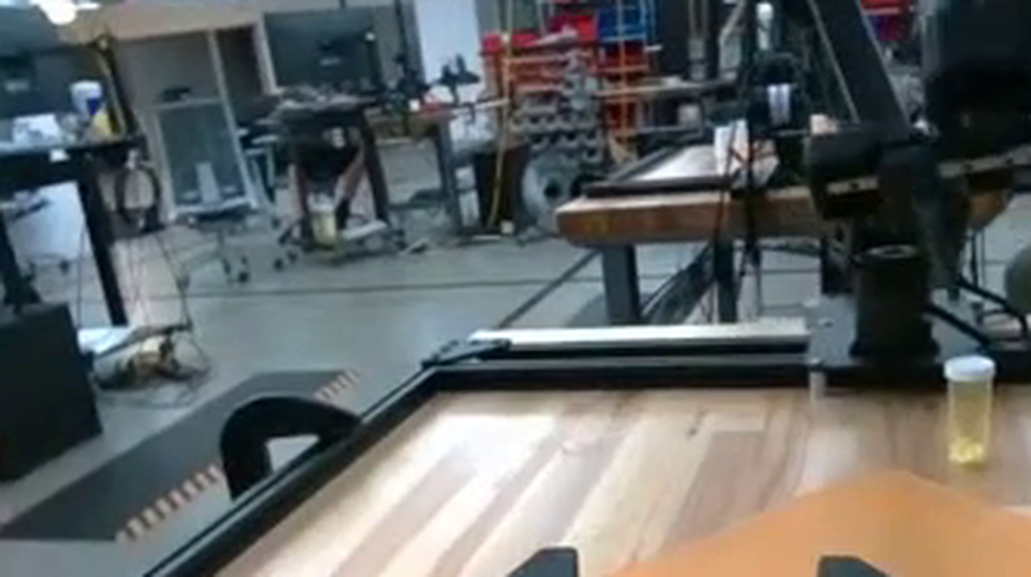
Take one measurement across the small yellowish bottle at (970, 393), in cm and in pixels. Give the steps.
True size ≈ 6.7 cm
Endpoints: (970, 355), (970, 463)
Size in pixels = 463 − 355 = 108 px
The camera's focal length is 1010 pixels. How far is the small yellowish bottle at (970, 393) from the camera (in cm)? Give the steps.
Depth = focal length × true size / size in pixels = 1010 × 6.7 / 108 = 62.7 cm
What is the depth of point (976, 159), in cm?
53.7
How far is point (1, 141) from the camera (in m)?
3.677
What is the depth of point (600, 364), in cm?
84.8
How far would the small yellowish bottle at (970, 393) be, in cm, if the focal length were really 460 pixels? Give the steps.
Depth = focal length × true size / size in pixels = 460 × 6.7 / 108 = 28.5 cm
